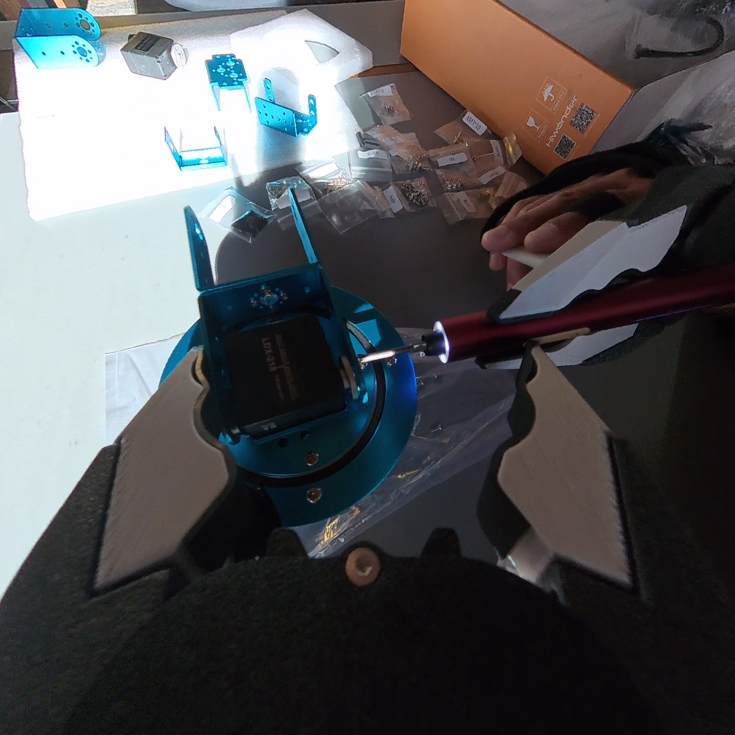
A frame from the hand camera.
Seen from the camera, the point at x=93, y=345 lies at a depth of 8.8 inches.
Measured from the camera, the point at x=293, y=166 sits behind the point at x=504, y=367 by 6.2 inches.
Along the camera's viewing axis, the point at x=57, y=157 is 11.3 inches out.
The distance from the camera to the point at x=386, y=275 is 10.4 inches.
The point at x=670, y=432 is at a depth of 9.0 inches.
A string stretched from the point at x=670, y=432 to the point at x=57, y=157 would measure 22.4 inches.
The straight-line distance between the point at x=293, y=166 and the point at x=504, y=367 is 11.4 inches.
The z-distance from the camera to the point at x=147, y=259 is 10.0 inches.
